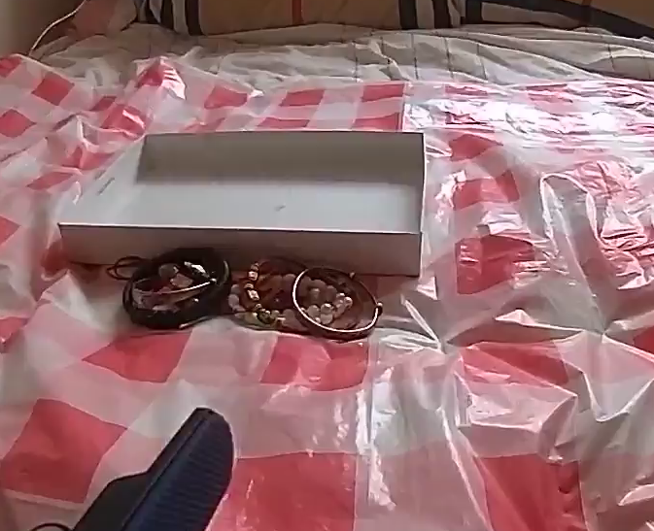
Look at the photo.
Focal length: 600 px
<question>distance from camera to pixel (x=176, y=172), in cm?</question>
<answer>approx. 59.1 cm</answer>
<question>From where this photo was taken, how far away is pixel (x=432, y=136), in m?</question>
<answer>approx. 0.640 m</answer>
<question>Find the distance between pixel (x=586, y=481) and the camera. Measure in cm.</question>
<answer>approx. 23.6 cm</answer>
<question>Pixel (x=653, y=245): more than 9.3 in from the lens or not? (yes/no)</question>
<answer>yes</answer>
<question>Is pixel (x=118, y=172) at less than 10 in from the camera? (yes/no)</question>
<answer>no</answer>
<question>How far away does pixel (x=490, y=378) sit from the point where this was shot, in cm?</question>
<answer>approx. 29.9 cm</answer>
